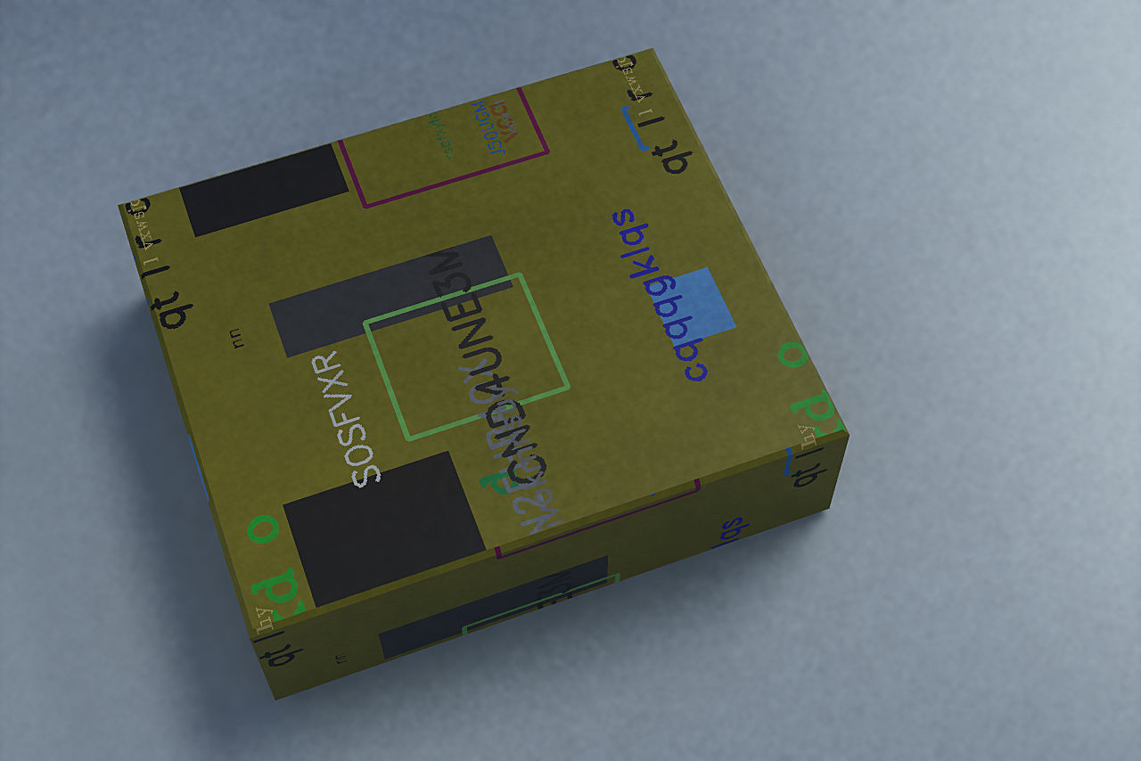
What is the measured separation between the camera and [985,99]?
12.48 inches

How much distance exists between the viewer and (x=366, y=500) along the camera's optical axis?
0.25 m

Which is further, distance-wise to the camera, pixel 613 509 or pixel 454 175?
pixel 454 175

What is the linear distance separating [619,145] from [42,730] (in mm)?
121

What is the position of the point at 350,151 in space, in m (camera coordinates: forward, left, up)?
(0.280, 0.034, 0.035)

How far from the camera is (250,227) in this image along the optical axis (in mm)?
273

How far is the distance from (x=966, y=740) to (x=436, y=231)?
0.351 ft

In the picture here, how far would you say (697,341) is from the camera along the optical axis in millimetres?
263

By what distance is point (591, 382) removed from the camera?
10.23 inches

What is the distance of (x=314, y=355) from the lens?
0.26m

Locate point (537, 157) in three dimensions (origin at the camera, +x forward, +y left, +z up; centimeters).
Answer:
(28.0, 0.5, 3.4)

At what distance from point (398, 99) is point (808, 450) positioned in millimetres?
106

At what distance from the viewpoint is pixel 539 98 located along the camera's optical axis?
28.5 cm

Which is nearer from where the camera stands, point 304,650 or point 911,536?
point 304,650

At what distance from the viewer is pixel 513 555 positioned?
250 millimetres

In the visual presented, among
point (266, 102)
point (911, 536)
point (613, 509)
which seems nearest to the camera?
point (613, 509)

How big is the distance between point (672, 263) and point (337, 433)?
56mm

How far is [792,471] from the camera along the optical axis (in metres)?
0.26

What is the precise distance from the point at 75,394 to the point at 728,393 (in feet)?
0.34

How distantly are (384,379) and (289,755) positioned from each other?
5.5 cm

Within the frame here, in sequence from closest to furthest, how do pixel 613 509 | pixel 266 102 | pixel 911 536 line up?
pixel 613 509, pixel 911 536, pixel 266 102

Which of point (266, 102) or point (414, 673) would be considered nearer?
point (414, 673)

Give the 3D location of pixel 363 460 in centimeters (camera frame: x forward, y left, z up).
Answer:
(25.4, 2.9, -1.1)
